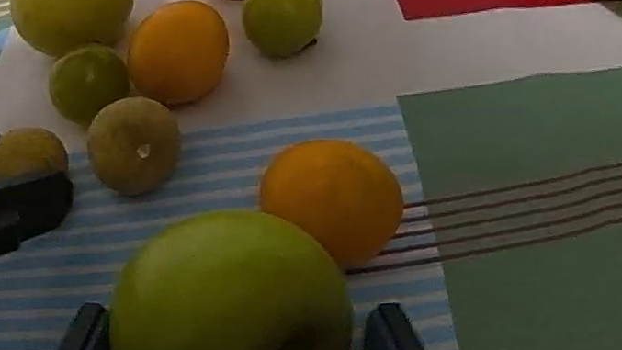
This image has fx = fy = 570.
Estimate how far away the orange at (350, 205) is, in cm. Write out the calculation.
Actual span ≈ 3.5 cm
Edges: (277, 153), (393, 236)
Span in pixels = √((393 − 277)² + (236 − 153)²) = 143 px
Depth = focal length × actual span ÷ span in pixels = 570 × 3.5 ÷ 143 = 14.0 cm
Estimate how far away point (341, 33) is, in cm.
20.1
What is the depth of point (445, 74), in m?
0.179
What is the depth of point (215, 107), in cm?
18.9
